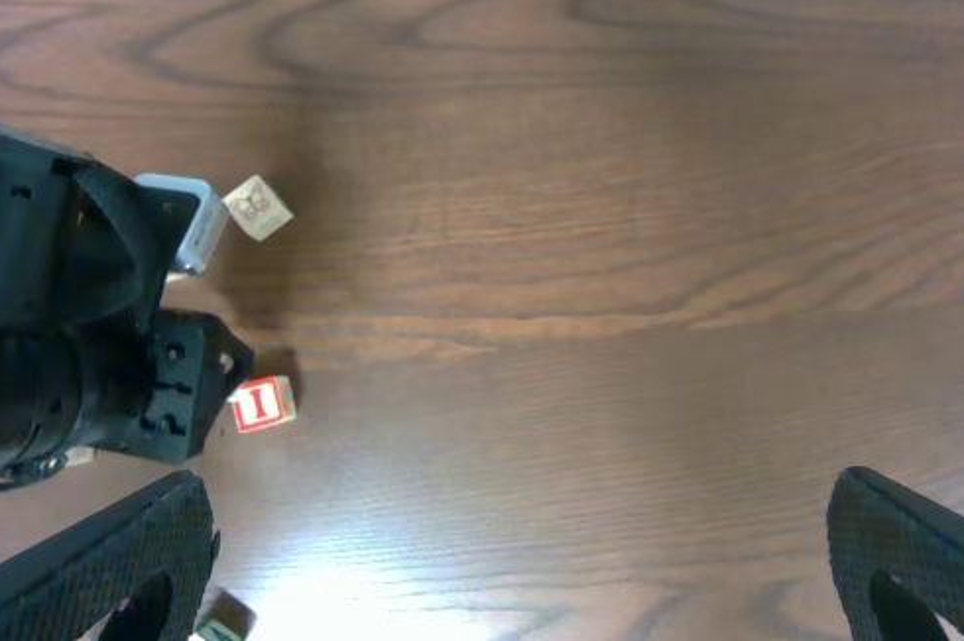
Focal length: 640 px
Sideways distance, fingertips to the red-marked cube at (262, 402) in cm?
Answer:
16.3 left
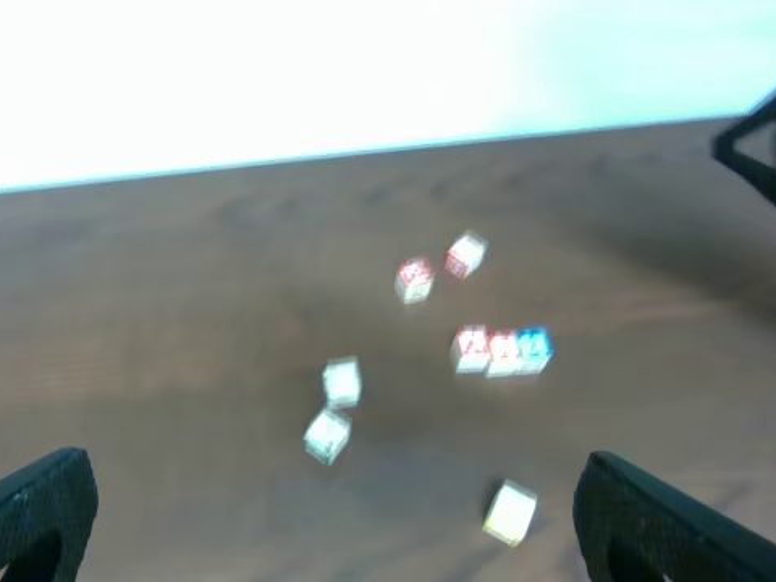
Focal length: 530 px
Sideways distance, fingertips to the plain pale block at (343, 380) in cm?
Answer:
1.2 right
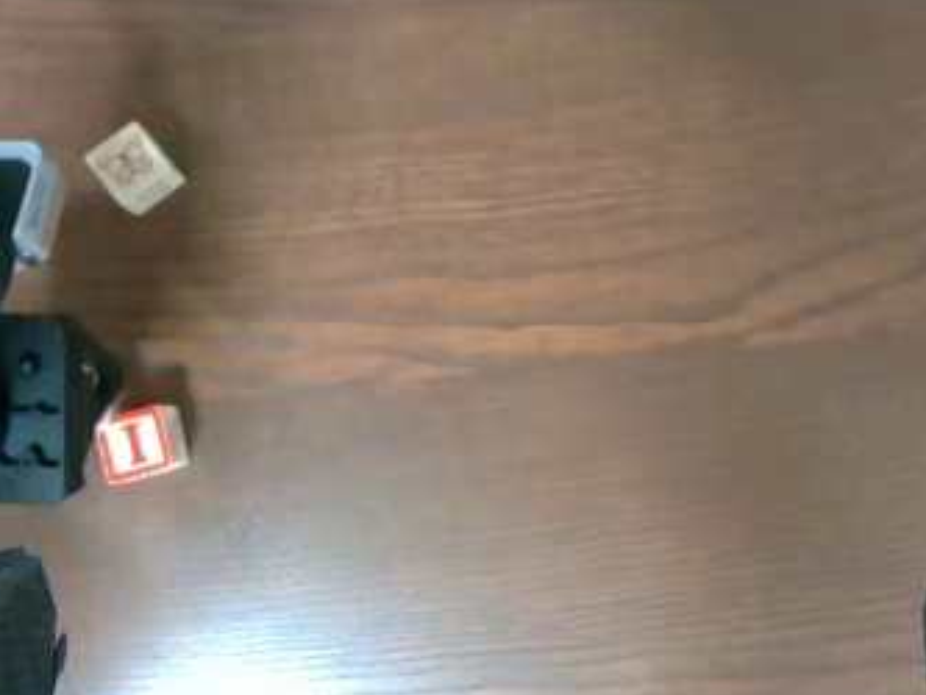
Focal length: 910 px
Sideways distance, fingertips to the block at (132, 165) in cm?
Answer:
16.8 left
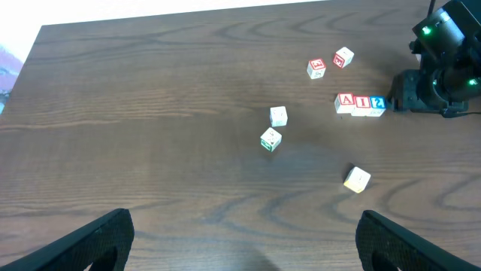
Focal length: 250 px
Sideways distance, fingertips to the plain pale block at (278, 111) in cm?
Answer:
7.2 right
